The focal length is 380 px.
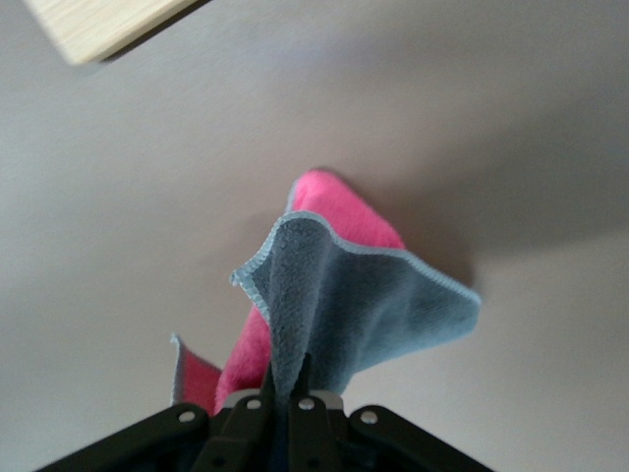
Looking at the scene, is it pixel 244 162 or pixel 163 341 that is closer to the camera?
pixel 244 162

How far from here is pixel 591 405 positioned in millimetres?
284

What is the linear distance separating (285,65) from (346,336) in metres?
0.137

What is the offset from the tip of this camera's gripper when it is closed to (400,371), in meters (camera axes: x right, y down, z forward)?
(0.074, 0.041, 0.123)

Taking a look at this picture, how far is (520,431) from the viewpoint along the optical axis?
0.306 m

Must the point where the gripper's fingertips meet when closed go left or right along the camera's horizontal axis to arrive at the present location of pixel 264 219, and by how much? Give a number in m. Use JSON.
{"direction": "left", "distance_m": 0.021}

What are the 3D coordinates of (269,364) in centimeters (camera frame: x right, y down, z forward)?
(-1.7, 4.6, 13.9)

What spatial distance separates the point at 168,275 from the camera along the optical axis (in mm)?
265

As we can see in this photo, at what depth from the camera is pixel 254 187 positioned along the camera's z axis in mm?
226

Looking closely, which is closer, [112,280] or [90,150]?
[90,150]

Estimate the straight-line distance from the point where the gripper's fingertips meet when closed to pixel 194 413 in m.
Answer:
0.059

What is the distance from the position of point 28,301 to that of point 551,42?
0.381m

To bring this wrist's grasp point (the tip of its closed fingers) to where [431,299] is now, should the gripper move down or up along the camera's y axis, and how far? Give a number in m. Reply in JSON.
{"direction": "up", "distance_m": 0.024}

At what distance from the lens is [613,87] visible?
0.181 meters

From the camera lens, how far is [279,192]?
226mm

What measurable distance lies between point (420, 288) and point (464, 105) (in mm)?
100

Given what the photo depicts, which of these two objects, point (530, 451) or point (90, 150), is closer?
point (90, 150)

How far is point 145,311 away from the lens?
11.18 inches

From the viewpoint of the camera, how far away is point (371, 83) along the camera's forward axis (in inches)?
7.55

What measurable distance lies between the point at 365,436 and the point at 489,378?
0.218 m

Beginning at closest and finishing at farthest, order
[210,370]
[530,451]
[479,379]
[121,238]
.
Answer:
[210,370] → [121,238] → [479,379] → [530,451]

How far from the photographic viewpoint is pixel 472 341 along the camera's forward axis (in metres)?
0.266

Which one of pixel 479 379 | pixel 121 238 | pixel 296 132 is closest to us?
pixel 296 132

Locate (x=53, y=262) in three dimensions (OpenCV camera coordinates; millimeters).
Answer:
(-189, 18, 271)

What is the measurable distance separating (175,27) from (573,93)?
0.199m

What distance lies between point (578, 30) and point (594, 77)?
24mm

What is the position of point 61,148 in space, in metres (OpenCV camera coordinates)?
(-0.154, -0.053, 0.227)
